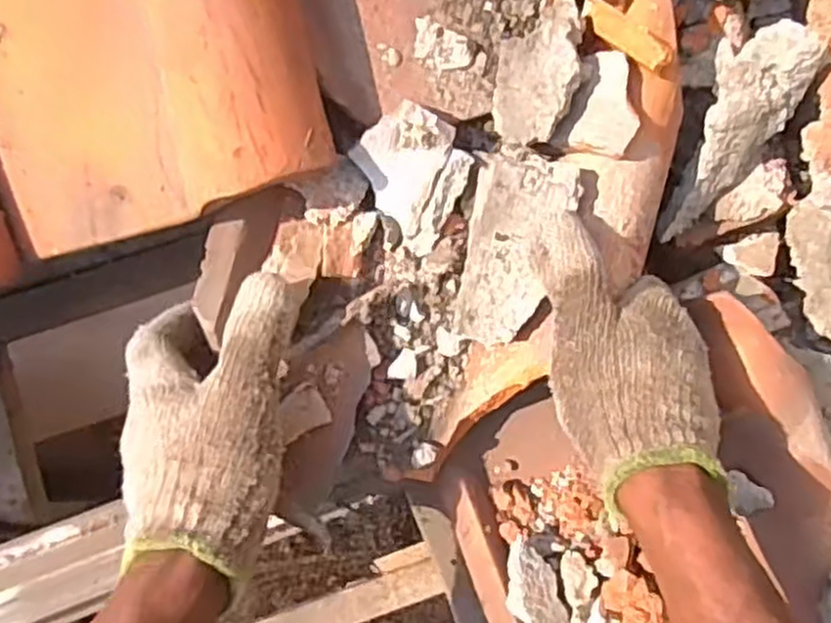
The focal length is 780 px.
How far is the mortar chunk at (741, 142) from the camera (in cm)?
45.9
